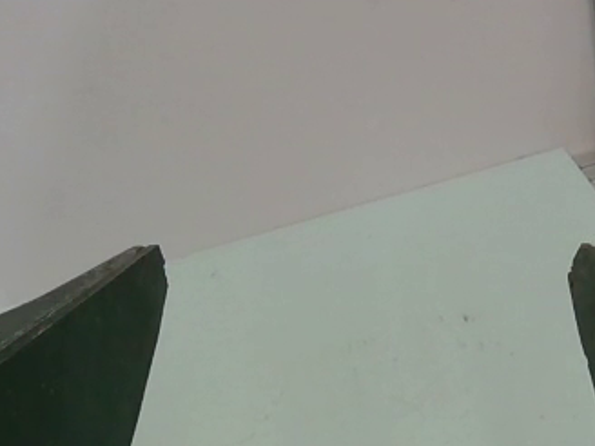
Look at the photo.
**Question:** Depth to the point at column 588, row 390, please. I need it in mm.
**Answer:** 512 millimeters

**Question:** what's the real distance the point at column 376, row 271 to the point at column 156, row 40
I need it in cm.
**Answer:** 31.9 centimeters

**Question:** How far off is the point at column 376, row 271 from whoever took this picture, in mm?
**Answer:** 715 millimeters

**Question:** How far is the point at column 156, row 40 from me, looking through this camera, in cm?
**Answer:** 71.9 centimeters

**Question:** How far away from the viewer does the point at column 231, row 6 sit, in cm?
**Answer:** 70.1 centimeters

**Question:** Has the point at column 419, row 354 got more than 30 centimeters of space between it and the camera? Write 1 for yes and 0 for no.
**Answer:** 1

